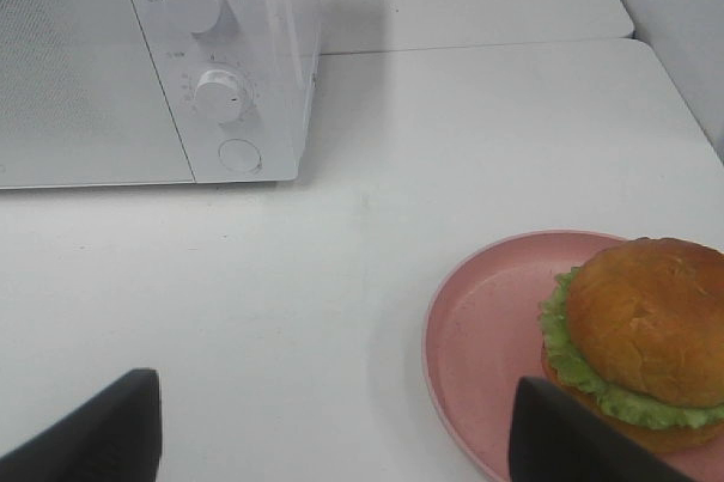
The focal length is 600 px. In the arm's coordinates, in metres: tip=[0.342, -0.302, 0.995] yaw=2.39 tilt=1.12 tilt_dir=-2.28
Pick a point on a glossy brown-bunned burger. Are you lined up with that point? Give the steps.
Glossy brown-bunned burger: pixel (646, 330)
Going straight down, the gripper lands: below the picture
Offset right in the picture: about 0.140 m
Offset up in the picture: about 0.114 m
Picture right, in the arm's axes = (cos(yaw), sin(yaw)) = (cos(2.39), sin(2.39)) = (-0.731, 0.683)
Picture up, in the arm's axes = (-sin(yaw), cos(yaw)) = (-0.683, -0.731)
Move = offset right * picture right + offset up * picture up = 0.140 * (-0.731, 0.683) + 0.114 * (-0.683, -0.731) = (-0.180, 0.012) m
New position = tip + move = (0.342, -0.302) + (-0.180, 0.012) = (0.162, -0.290) m
Length of the move = sqrt((-0.180)^2 + 0.012^2) = 0.180 m
Lined up (within 0.02 m)? 0.180 >= 0.02, so no
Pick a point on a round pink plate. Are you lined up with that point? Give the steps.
Round pink plate: pixel (485, 318)
Going straight down, the gripper lands: below the picture
Offset right in the picture: about 0.087 m
Offset up in the picture: about 0.197 m
Picture right, in the arm's axes = (cos(yaw), sin(yaw)) = (cos(2.39), sin(2.39)) = (-0.731, 0.683)
Picture up, in the arm's axes = (-sin(yaw), cos(yaw)) = (-0.683, -0.731)
Move = offset right * picture right + offset up * picture up = 0.087 * (-0.731, 0.683) + 0.197 * (-0.683, -0.731) = (-0.198, -0.085) m
New position = tip + move = (0.342, -0.302) + (-0.198, -0.085) = (0.144, -0.387) m
Length of the move = sqrt((-0.198)^2 + (-0.085)^2) = 0.215 m
Lined up (within 0.02 m)? 0.215 >= 0.02, so no
